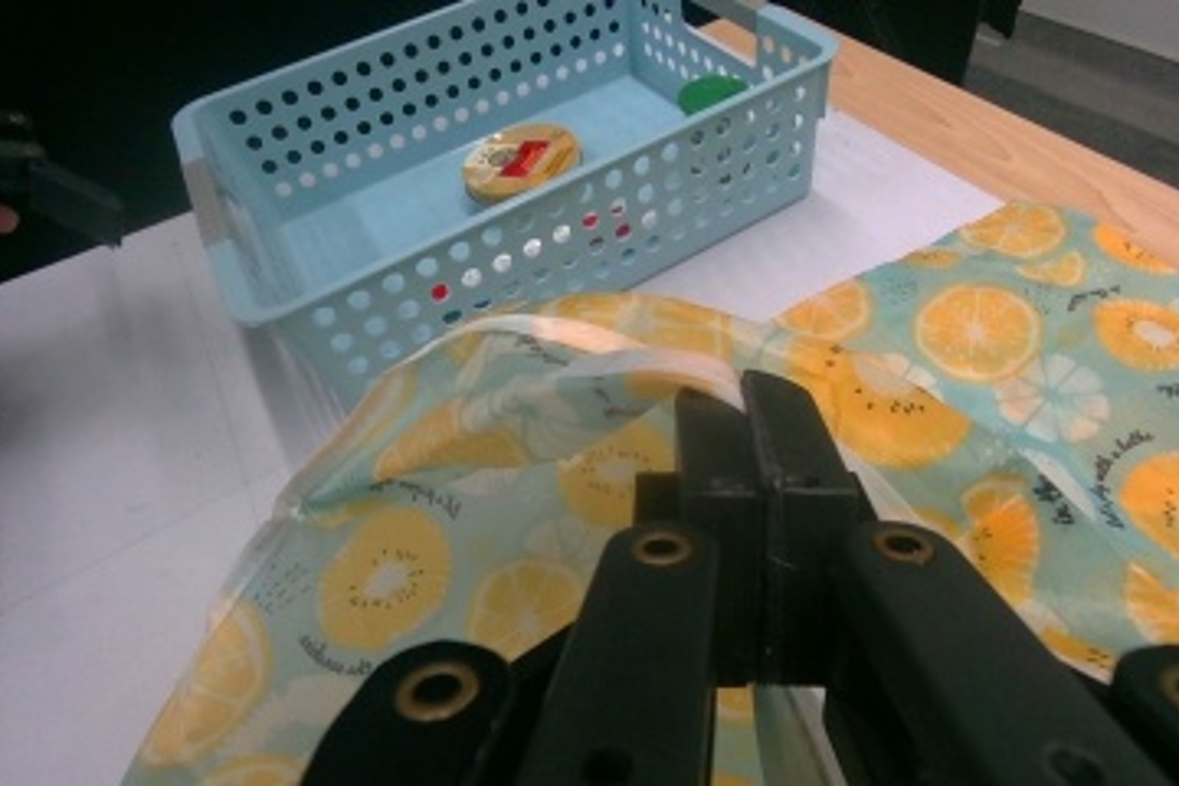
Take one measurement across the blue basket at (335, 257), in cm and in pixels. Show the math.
Real size ≈ 29.0 cm
Edge pixels: (214, 274), (832, 46)
Size in pixels = sqrt((832 - 214)^2 + (274 - 46)^2) = 659 px
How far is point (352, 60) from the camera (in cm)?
41.3
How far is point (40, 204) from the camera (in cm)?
32.1
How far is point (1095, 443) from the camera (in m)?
0.275
